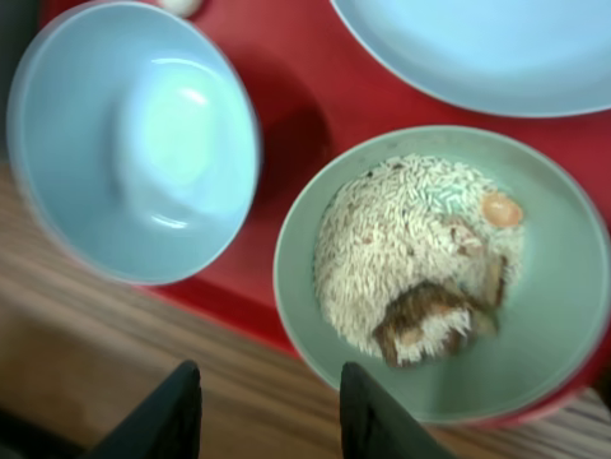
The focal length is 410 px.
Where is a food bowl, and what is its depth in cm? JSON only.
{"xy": [470, 388], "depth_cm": 17.3}
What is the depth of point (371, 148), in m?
0.155
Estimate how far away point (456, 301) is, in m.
0.174
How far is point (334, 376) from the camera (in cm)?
17.7
